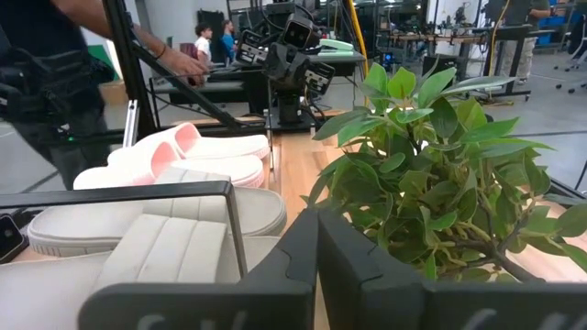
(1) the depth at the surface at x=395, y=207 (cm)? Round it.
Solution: 19 cm
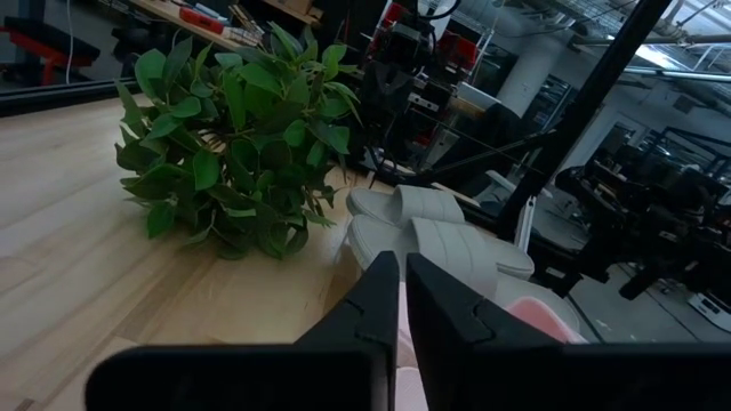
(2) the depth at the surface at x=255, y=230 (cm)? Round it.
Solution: 35 cm
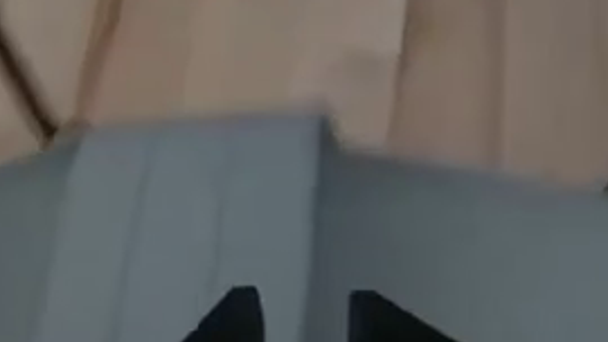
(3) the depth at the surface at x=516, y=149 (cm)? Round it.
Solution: 32 cm
